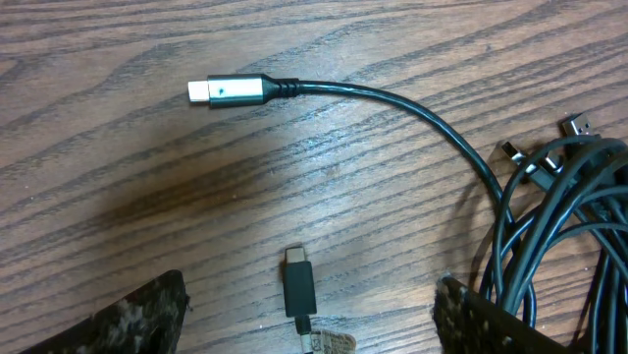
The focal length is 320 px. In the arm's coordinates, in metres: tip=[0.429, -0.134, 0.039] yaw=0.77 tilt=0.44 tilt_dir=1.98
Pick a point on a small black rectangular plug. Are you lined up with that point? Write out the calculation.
Small black rectangular plug: pixel (298, 285)
Going straight down, the gripper lands at: (296, 252)
Error right in the picture ≈ 0.000 m
Error up in the picture ≈ -0.011 m
Picture right, in the arm's axes = (cos(yaw), sin(yaw)) = (cos(0.77), sin(0.77)) = (0.718, 0.696)
Picture up, in the arm's axes = (-sin(yaw), cos(yaw)) = (-0.696, 0.718)
Move = error right * picture right + error up * picture up = 0.000 * (0.718, 0.696) + (-0.011) * (-0.696, 0.718) = (0.008, -0.008) m
Goal = tip + move = (0.429, -0.134) + (0.008, -0.008) = (0.437, -0.142) m
Distance to move = sqrt(0.008^2 + (-0.008)^2) = 0.011 m
Lined up (within 0.02 m)? 0.011 < 0.02, so yes
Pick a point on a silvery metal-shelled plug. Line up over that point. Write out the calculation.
Silvery metal-shelled plug: pixel (228, 90)
Going straight down, the gripper lands at: (296, 252)
Error right in the picture ≈ -0.028 m
Error up in the picture ≈ 0.066 m
Picture right, in the arm's axes = (cos(yaw), sin(yaw)) = (cos(0.77), sin(0.77)) = (0.718, 0.696)
Picture up, in the arm's axes = (-sin(yaw), cos(yaw)) = (-0.696, 0.718)
Move = error right * picture right + error up * picture up = -0.028 * (0.718, 0.696) + 0.066 * (-0.696, 0.718) = (-0.066, 0.028) m
Goal = tip + move = (0.429, -0.134) + (-0.066, 0.028) = (0.363, -0.106) m
Distance to move = sqrt((-0.066)^2 + 0.028^2) = 0.072 m
Lined up before the move (within 0.02 m)? 0.072 >= 0.02, so no
